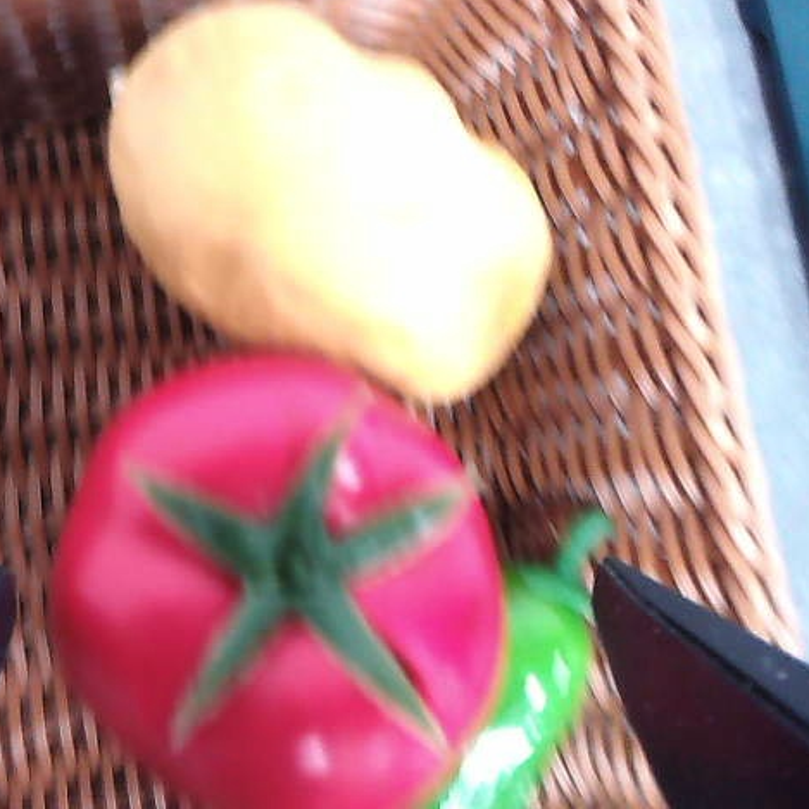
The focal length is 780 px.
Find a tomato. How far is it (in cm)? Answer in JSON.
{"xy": [278, 589], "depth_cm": 12.1}
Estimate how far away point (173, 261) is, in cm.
15.2
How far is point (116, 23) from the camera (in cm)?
17.2
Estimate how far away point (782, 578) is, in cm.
15.0
